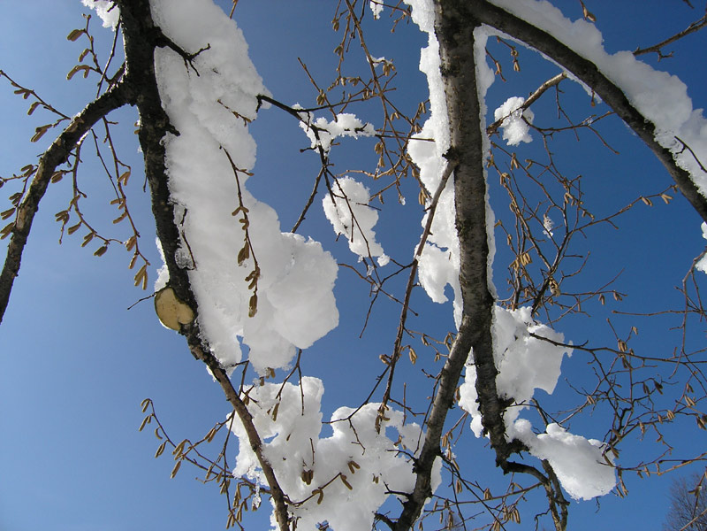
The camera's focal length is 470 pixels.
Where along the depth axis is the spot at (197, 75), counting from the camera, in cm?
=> 44.9
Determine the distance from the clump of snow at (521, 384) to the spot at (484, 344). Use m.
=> 0.146
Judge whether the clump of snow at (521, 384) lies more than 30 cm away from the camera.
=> Yep.
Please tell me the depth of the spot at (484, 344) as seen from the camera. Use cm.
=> 63.2
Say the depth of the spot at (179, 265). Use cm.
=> 50.7
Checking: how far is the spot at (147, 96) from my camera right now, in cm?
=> 45.4
